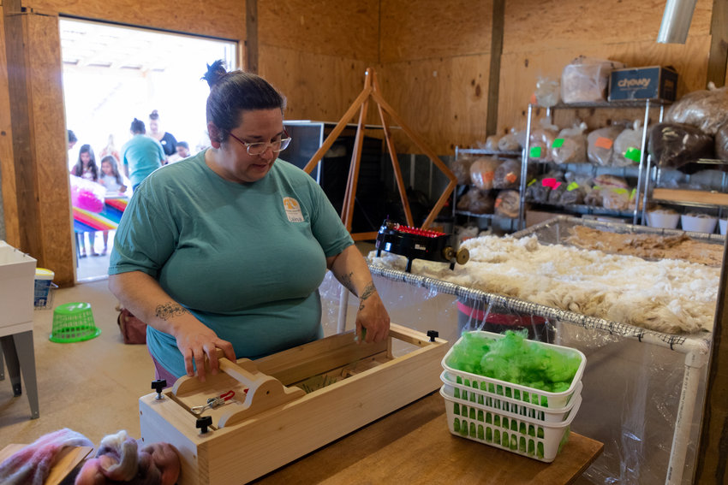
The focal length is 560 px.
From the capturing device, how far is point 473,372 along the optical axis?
3.53 ft

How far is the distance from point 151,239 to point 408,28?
576cm

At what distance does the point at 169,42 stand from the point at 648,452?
6242mm

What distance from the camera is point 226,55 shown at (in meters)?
5.47

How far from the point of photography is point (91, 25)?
4461mm

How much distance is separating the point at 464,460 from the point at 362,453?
19 centimetres

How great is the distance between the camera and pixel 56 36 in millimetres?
4207

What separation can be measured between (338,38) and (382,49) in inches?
24.9

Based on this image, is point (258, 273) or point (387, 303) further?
point (387, 303)

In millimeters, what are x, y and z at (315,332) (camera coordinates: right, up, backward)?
(-126, -234, -1445)

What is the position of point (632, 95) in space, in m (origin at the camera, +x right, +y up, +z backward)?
(2.01, 1.11, -4.17)

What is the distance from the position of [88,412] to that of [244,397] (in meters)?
1.85

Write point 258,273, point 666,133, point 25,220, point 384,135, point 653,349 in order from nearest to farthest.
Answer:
point 258,273, point 653,349, point 666,133, point 25,220, point 384,135

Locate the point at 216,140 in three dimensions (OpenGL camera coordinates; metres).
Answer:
(-0.35, 0.24, -1.32)

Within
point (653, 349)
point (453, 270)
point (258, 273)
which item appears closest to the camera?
point (258, 273)

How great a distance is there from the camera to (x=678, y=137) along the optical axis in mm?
3557

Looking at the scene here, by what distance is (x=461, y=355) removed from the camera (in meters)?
1.11

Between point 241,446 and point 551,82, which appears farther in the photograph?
point 551,82

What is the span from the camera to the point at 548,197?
16.0 ft

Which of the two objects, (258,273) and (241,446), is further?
(258,273)

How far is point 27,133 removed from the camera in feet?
13.8

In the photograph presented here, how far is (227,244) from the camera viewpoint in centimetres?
126

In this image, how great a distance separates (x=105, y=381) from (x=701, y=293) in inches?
107
